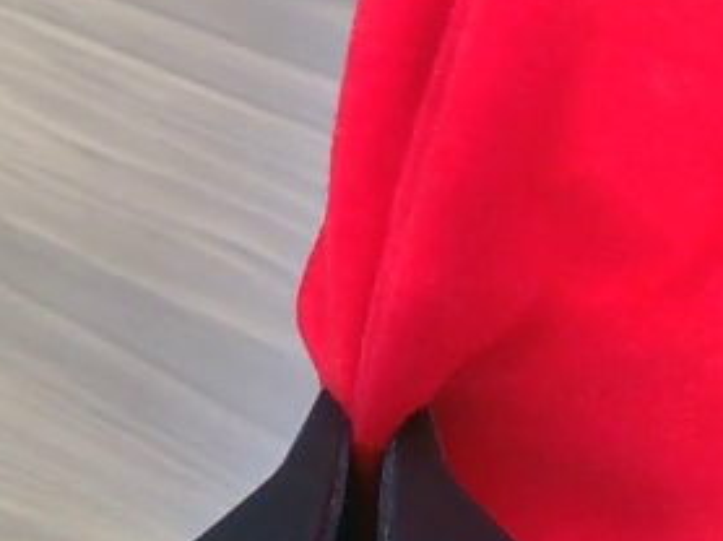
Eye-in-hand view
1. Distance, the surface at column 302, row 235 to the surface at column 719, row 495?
103 millimetres
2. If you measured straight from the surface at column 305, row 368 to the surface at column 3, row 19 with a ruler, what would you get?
111 millimetres
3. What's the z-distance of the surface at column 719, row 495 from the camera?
177 millimetres
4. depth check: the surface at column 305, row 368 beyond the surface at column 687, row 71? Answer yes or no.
yes
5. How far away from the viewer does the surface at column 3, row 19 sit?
248 millimetres
